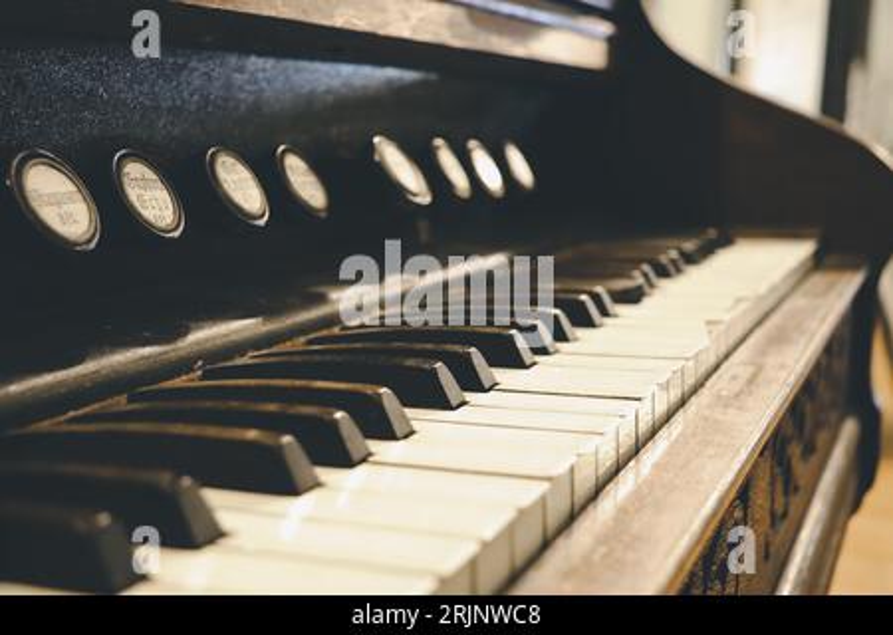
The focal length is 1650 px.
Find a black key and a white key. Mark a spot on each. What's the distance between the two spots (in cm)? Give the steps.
Black key: pixel (274, 417), depth ≈ 32.0 cm
White key: pixel (395, 516), depth ≈ 28.6 cm
Offset across the image ≈ 2.9 cm
Depth offset = 32.0 - 28.6 = 3.4 cm
Distance = √(offset across the image² + depth offset²) = √(2.9² + 3.4²) = 4.5 cm
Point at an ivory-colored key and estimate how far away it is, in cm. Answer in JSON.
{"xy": [272, 578], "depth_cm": 26.1}
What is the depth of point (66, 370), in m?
0.337
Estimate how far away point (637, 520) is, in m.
0.310
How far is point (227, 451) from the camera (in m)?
0.302
